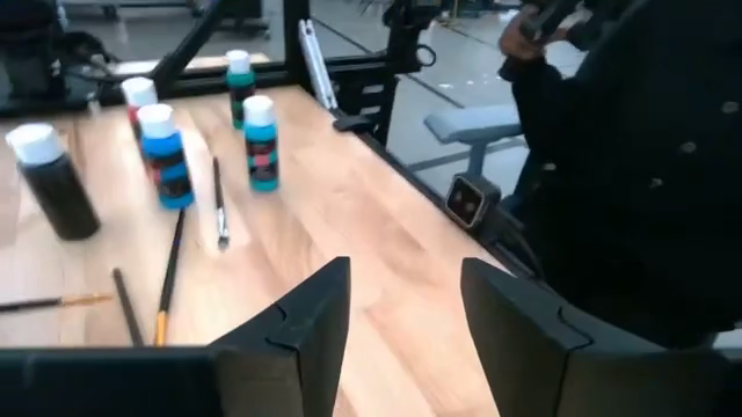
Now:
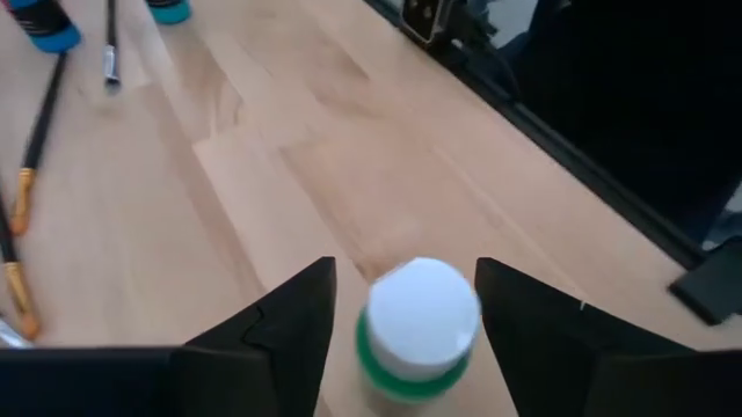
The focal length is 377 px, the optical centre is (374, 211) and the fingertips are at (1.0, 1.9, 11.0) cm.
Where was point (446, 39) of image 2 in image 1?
[482, 226]
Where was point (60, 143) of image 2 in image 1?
[183, 288]
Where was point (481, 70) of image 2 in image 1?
[509, 250]
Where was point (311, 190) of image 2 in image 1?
[394, 347]
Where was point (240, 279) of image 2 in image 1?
out of view
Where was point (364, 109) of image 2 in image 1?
[426, 277]
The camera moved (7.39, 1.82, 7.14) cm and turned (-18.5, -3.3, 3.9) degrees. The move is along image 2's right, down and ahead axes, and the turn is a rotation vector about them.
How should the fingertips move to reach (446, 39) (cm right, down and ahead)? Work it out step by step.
Match in image 1: (482, 226)
Lens distortion: small
Without the rotation = (482, 226) rotated by (18.5, 3.3, -3.9) degrees = (508, 92)
Disparity in x = 508 - 446 = 62 px
Pixels from centre = 508 - 374 = 134 px
Depth = (focal length · move right - pixels from centre · move ahead) / disparity = (377 · 7.39 - 134 · 7.14) / 62 = (2786.03 - 956.76) / 62 = 1829.27 / 62 = 29.5 cm
Right of the camera ≈ 5.7 cm
Down from the camera ≈ -13.6 cm
Offset = (right, down, depth) - fingertips = (5.7, -13.6, 29.5) - (1.0, 1.9, 11.0) = (4.7, -15.5, 18.5) cm
Would closing now pinch that exact spot? no
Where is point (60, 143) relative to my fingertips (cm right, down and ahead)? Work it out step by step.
Match in image 1: (183, 288)
Lens distortion: small
Without the rotation = (183, 288) rotated by (18.5, 3.3, -3.9) degrees = (214, 176)
Disparity in x = 214 - 60 = 154 px
Pixels from centre = 214 - 374 = -160 px
Depth = (focal length · move right - pixels from centre · move ahead) / disparity = (377 · 7.39 - (-160) · 7.14) / 154 = (2786.03 - (-1142.4)) / 154 = 3928.43 / 154 = 25.5 cm
Right of the camera ≈ -21.5 cm
Down from the camera ≈ -4.7 cm
Offset = (right, down, depth) - fingertips = (-21.5, -4.7, 25.5) - (1.0, 1.9, 11.0) = (-22.5, -6.6, 14.5) cm
Would closing now pinch that exact spot? no
